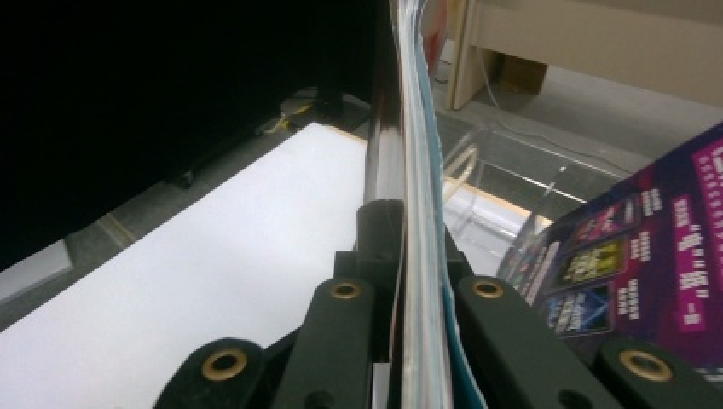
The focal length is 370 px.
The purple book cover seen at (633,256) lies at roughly 24.2 centimeters from the camera.
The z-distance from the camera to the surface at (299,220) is 47.2 centimeters.
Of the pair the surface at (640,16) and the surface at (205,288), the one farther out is the surface at (640,16).
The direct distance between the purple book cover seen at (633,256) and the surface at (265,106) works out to 155.0 centimeters.
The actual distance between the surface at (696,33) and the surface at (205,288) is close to 149.6 centimeters.
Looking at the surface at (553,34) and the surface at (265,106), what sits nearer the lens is the surface at (553,34).
